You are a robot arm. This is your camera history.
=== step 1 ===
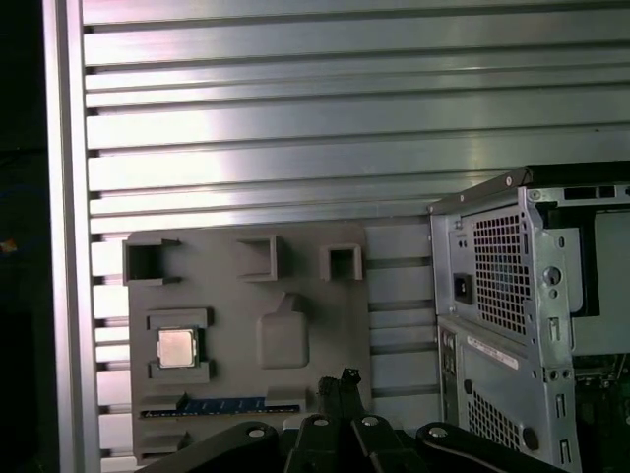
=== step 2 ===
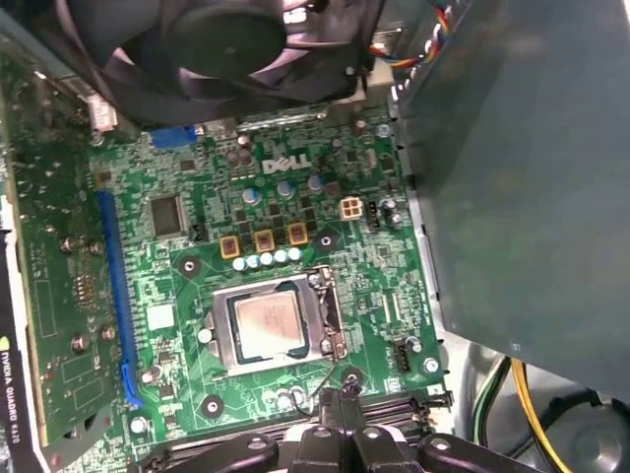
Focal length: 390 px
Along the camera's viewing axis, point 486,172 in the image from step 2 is 147 millimetres out.
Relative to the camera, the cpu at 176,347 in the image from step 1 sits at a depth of 341 millimetres.
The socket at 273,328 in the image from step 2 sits 204 millimetres from the camera.
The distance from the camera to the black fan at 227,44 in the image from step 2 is 118 millimetres.
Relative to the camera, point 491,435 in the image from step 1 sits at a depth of 255 millimetres.
